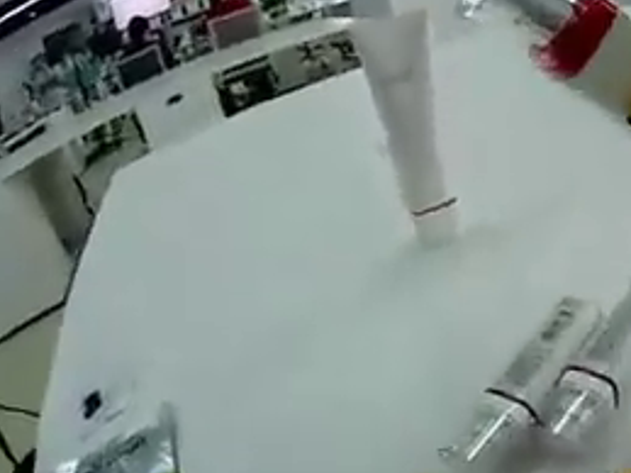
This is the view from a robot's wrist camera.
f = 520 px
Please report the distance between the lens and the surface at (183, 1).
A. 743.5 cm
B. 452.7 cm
B. 452.7 cm
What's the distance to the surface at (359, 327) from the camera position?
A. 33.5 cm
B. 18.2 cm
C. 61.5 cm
A. 33.5 cm
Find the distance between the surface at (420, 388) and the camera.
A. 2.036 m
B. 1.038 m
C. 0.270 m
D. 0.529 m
C. 0.270 m
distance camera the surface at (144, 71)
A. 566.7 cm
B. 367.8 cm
B. 367.8 cm
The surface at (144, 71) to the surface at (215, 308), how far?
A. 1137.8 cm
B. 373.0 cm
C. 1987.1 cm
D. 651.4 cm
B. 373.0 cm
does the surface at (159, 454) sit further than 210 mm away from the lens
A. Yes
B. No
A. Yes
